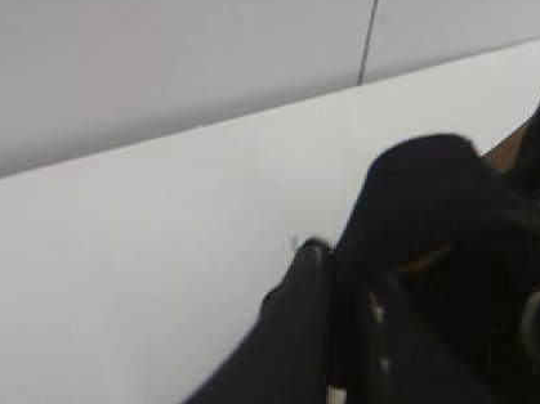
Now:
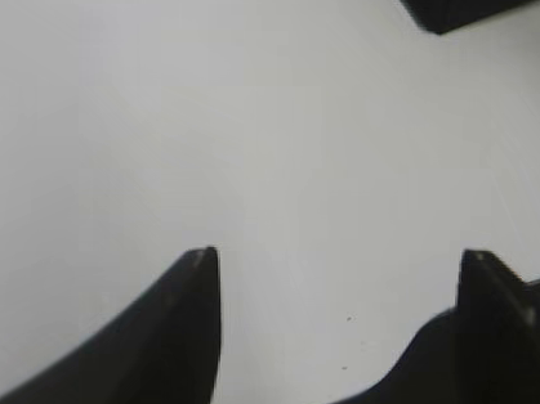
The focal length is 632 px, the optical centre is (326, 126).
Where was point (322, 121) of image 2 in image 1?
out of view
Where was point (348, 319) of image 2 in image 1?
out of view
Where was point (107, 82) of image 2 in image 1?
out of view
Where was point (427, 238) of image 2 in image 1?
out of view
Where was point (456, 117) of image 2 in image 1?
out of view
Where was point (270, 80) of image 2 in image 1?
out of view
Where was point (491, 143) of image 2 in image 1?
out of view
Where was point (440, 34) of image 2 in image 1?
out of view
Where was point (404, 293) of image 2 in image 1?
out of view
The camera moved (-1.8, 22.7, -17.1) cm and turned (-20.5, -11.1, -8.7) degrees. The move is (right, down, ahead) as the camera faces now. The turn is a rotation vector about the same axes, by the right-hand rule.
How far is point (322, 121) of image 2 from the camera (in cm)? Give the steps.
Same point in image 1: out of view, so can't triangulate
Estimated depth: about 38.6 cm
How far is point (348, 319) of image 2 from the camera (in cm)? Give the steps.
Same point in image 1: out of view, so can't triangulate
Estimated depth: about 32.8 cm
